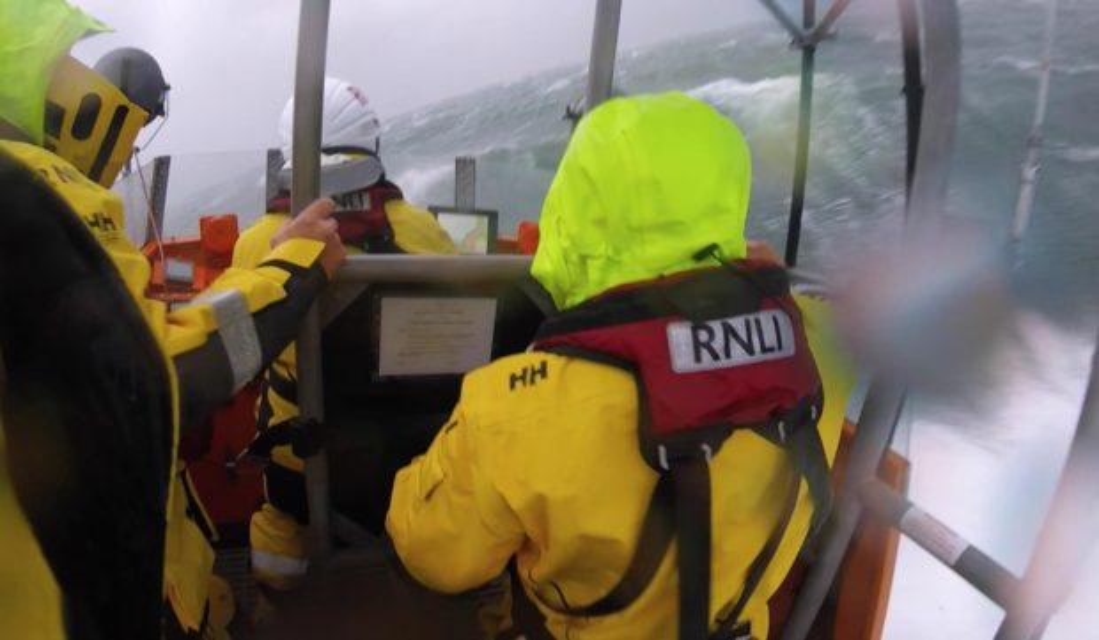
The estimated distance from the black helmet @ 137,78 to the white helmet @ 341,139 is 53 cm.
The distance from the camera to the yellow waterproof jacket @ 286,366 minus the distance to point 667,195 comes out to 72 cm.
The z-distance from the camera to the black helmet @ 137,78 is 289 cm.
